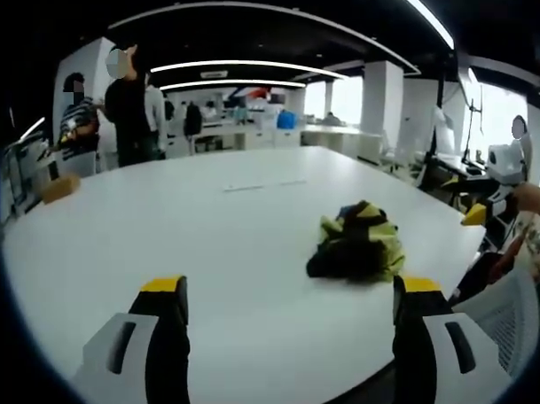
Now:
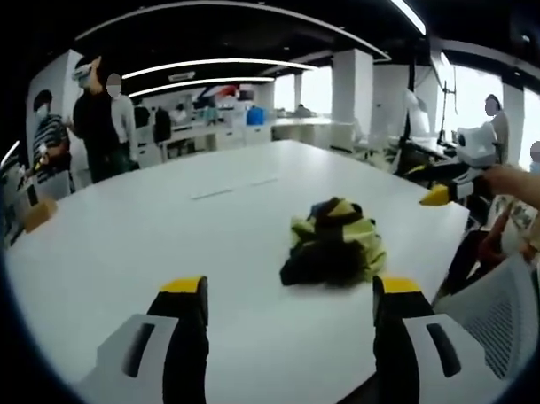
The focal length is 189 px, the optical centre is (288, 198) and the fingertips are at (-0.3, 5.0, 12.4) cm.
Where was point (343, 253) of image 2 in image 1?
[367, 252]
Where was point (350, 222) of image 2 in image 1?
[376, 224]
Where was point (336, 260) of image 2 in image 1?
[359, 258]
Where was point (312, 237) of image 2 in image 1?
[339, 236]
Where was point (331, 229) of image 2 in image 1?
[357, 229]
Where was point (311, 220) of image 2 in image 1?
[339, 220]
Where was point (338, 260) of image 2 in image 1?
[361, 259]
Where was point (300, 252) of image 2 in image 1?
[326, 248]
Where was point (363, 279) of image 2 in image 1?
[382, 279]
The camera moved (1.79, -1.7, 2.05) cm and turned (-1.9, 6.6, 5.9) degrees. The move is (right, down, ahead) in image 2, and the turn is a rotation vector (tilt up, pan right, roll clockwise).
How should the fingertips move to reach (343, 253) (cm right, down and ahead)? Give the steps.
Match in image 1: (367, 252)
Lens distortion: too large to triangulate
Estimated depth ~ 26.5 cm
Right of the camera ~ 8.2 cm
Down from the camera ~ 8.1 cm
From the fingertips = (right, down, depth) - fingertips = (8.2, 8.1, 26.5) - (-0.3, 5.0, 12.4) = (8.5, 3.1, 14.1) cm
If I closed now, would that point be between the fingertips? no
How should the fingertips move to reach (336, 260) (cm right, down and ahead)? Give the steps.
Match in image 1: (359, 258)
Lens distortion: too large to triangulate
Estimated depth ~ 26.8 cm
Right of the camera ~ 7.2 cm
Down from the camera ~ 9.3 cm
From the fingertips = (right, down, depth) - fingertips = (7.2, 9.3, 26.8) - (-0.3, 5.0, 12.4) = (7.5, 4.3, 14.4) cm
If I closed now, would that point be between the fingertips? no
